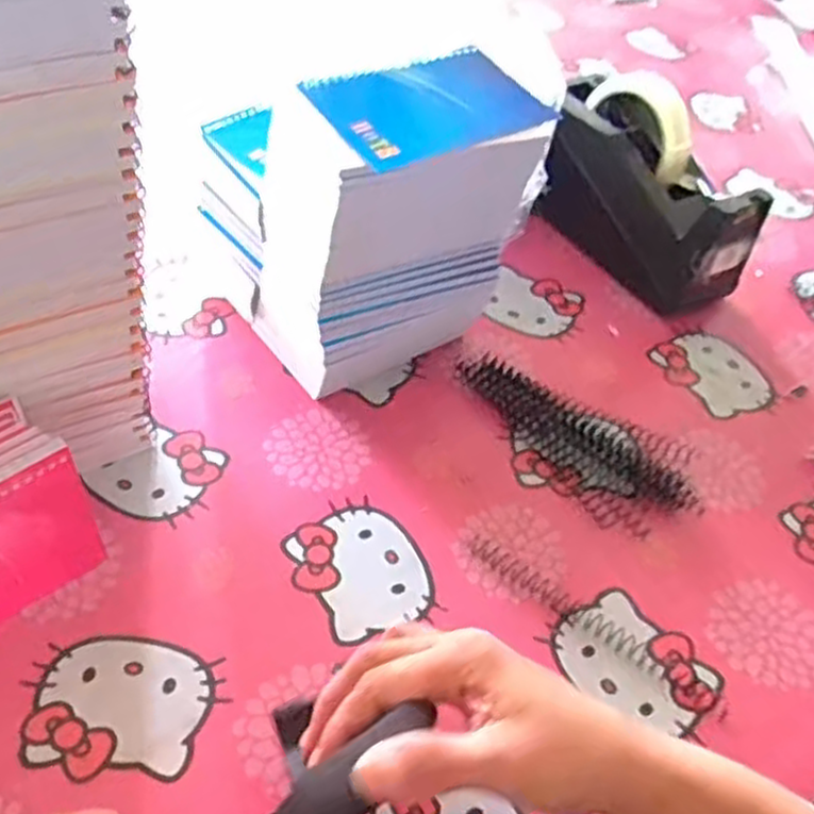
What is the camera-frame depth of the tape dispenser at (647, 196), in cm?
62.8
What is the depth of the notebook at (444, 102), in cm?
44.5
